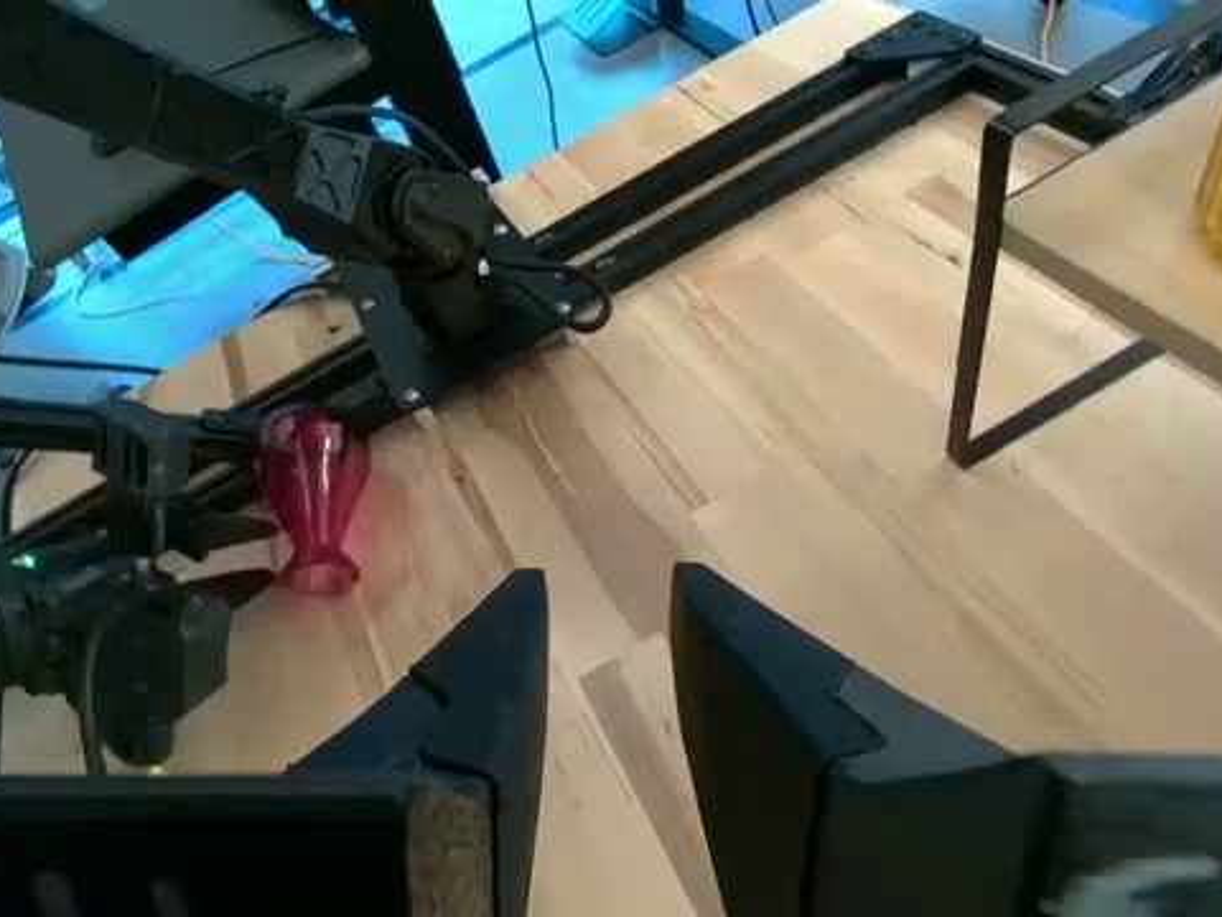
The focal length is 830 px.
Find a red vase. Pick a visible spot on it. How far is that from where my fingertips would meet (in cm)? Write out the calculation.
Where the fingertips would meet: pixel (610, 600), depth ~ 10.9 cm
Red vase: pixel (314, 454), depth ~ 46.3 cm
Ahead = object depth - fingertip depth = 46.3 - 10.9 = 35.4 cm
Right of the fingertips ~ -13.2 cm
Down from the fingertips ~ -2.1 cm
Distance = sqrt(ahead**2 + right**2 + down**2) = sqrt(35.4**2 + (-13.2)**2 + (-2.1)**2) = 37.8 cm
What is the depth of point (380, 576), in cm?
45.9
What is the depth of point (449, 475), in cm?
48.7
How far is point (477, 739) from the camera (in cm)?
6.2
